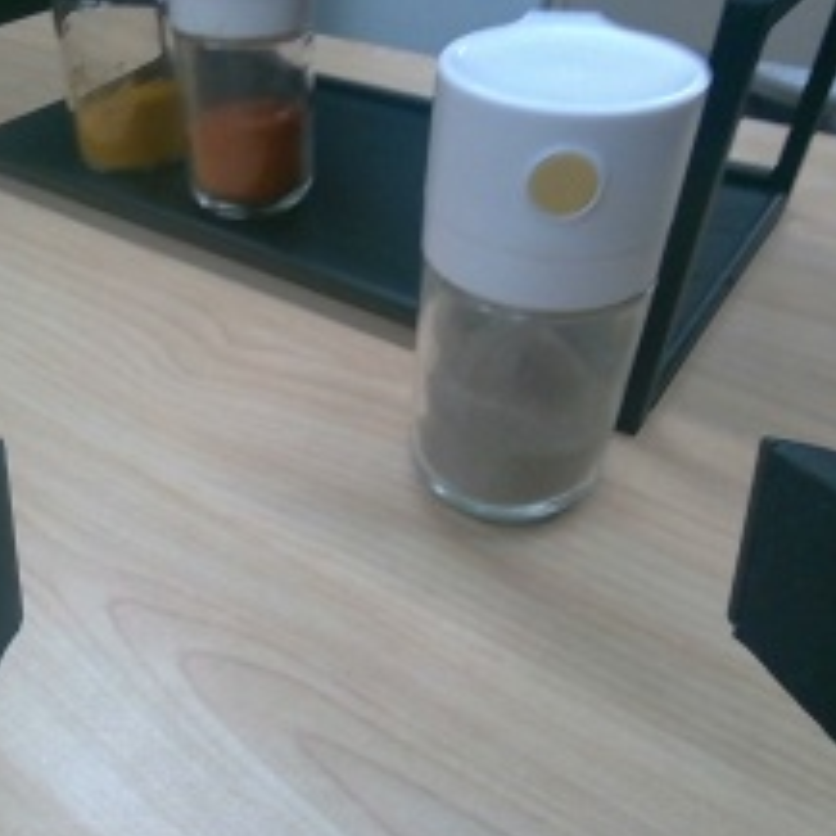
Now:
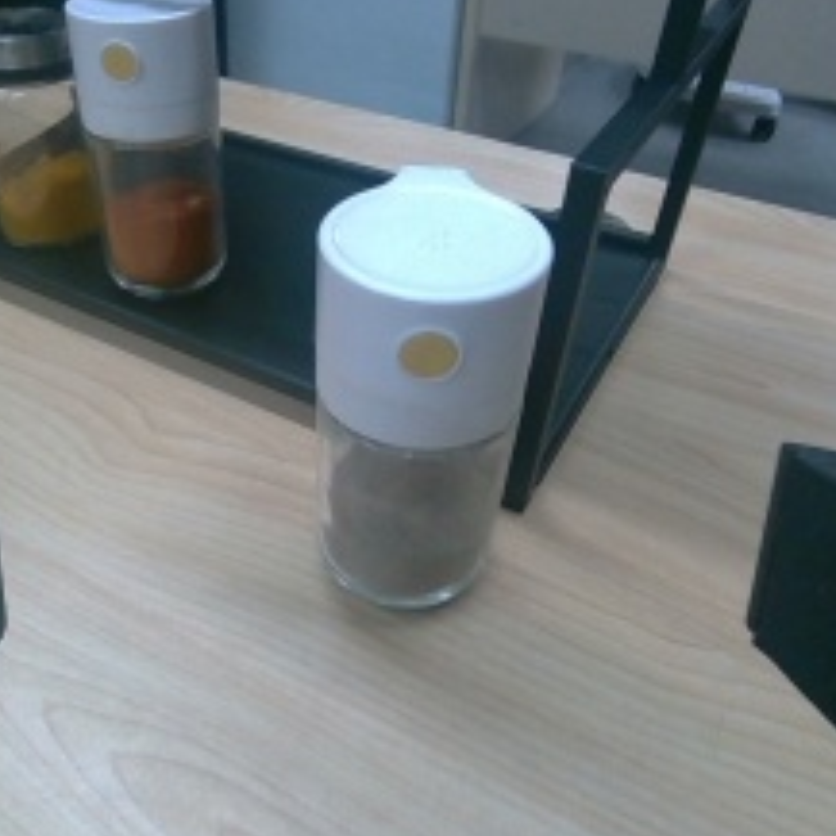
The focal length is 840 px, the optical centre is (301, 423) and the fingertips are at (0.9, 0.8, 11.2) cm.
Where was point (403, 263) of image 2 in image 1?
[538, 81]
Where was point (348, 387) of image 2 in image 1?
[464, 236]
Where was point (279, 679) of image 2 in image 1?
[365, 587]
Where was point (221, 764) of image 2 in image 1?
[300, 669]
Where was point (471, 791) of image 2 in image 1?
[584, 713]
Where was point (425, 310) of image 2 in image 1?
[565, 125]
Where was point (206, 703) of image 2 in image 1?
[284, 606]
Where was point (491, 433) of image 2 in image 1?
[625, 296]
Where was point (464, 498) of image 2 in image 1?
[584, 383]
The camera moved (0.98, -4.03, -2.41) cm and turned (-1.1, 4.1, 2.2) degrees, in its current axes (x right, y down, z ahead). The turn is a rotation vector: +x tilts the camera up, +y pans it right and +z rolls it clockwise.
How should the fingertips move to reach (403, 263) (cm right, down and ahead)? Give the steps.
In image 1: (538, 81)
Lens distortion: small
Without the rotation = (538, 81) rotated by (1.1, -4.1, -2.2) degrees = (463, 60)
Disparity in y = 60 - 263 = -203 px
Pixels from centre = 60 - 423 = -363 px
Depth = (focal length * move down - pixels from centre * move ahead) / disparity = (840 * (-4.03) - (-363) * (-2.41)) / (-203) = (-3385.2 - 874.83) / (-203) = -4260.03 / (-203) = 21.0 cm
Right of the camera = (x - centre x) * depth / focal length = (403 - 301) * 21.0 / 840 = 2.5 cm
Down from the camera = (y - centre y) * depth / focal length = (263 - 423) * 21.0 / 840 = -4.0 cm
Offset = (right, down, depth) - fingertips = (2.5, -4.0, 21.0) - (0.9, 0.8, 11.2) = (1.6, -4.8, 9.8) cm
If I closed now, would that point be between the fingertips? no
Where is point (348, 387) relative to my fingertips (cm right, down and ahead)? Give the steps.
In image 1: (464, 236)
Lens distortion: small
Without the rotation = (464, 236) rotated by (1.1, -4.1, -2.2) degrees = (395, 216)
Disparity in y = 216 - 387 = -171 px
Pixels from centre = 216 - 423 = -207 px
Depth = (focal length * move down - pixels from centre * move ahead) / disparity = (840 * (-4.03) - (-207) * (-2.41)) / (-171) = (-3385.2 - 498.87) / (-171) = -3884.07 / (-171) = 22.7 cm
Right of the camera = (x - centre x) * depth / focal length = (348 - 301) * 22.7 / 840 = 1.3 cm
Down from the camera = (y - centre y) * depth / focal length = (387 - 423) * 22.7 / 840 = -1.0 cm
Offset = (right, down, depth) - fingertips = (1.3, -1.0, 22.7) - (0.9, 0.8, 11.2) = (0.4, -1.8, 11.5) cm
If I closed now, would that point be between the fingertips? no
